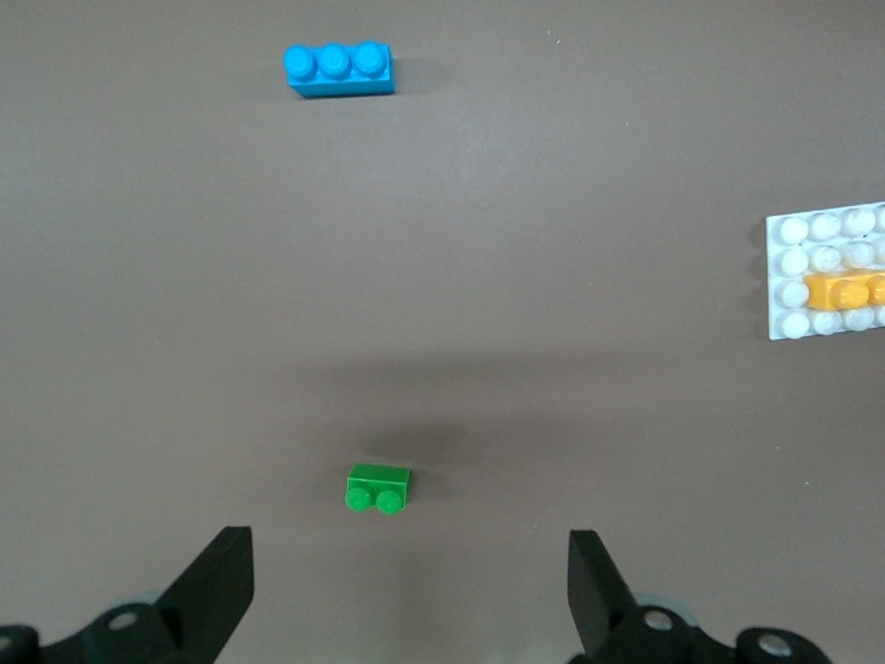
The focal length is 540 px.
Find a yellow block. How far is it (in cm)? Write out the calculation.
Pixel: (852, 289)
Edges: (843, 272), (848, 309)
Apparent span = √((848 − 843)² + (309 − 272)²) = 37 px
Physical span ≈ 3.7 cm
Distance from the camera = focal length × physical span / apparent span = 540 × 3.7 / 37 = 54.0 cm
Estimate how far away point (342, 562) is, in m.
0.62
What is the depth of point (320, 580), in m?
0.63
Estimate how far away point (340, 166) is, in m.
0.54
